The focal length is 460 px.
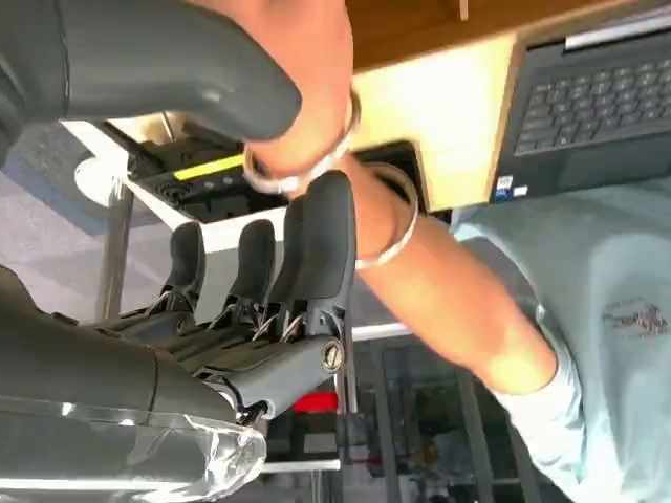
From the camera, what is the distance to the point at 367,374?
4074 mm

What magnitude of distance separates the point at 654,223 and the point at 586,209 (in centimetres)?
7.9

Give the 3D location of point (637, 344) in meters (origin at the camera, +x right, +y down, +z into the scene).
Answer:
(0.369, 0.114, 0.587)

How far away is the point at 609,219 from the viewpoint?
0.63 m

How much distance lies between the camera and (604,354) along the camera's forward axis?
0.59 m

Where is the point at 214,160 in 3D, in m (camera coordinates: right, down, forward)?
(-0.110, -0.082, 0.402)

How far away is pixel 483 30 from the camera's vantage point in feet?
0.73

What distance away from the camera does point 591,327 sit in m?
0.61

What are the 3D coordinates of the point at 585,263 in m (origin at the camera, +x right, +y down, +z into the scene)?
(0.326, 0.016, 0.623)

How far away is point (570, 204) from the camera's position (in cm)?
65.2

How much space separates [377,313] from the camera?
3.52m

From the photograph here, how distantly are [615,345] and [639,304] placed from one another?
2.36 inches

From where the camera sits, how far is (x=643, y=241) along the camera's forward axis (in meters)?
0.61

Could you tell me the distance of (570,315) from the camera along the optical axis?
61.8 cm

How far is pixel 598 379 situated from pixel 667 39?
388 mm
